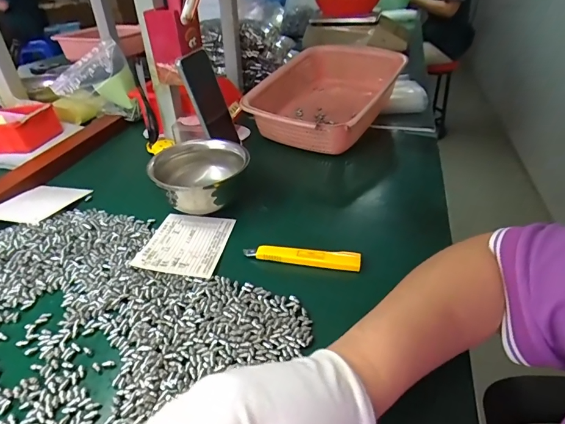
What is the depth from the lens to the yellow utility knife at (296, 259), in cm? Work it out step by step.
Edge pixels: (243, 251), (361, 263)
Physical size across the view ≈ 13.1 cm
Size in the image = √((361 − 243)² + (263 − 251)²) = 119 px
Focal length ≈ 370 px
Distance = focal length × physical size ÷ size in the image = 370 × 13.1 ÷ 119 = 40.7 cm
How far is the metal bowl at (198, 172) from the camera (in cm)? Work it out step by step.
Edge pixels: (146, 166), (247, 166)
Physical size across the view ≈ 13.3 cm
Size in the image = 247 − 146 = 101 px
Distance = focal length × physical size ÷ size in the image = 370 × 13.3 ÷ 101 = 48.7 cm
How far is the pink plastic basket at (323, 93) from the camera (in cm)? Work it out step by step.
Edge pixels: (275, 142), (390, 50)
Physical size across the view ≈ 27.5 cm
Size in the image = √((390 − 275)² + (142 − 50)²) = 147 px
Distance = focal length × physical size ÷ size in the image = 370 × 27.5 ÷ 147 = 69.2 cm
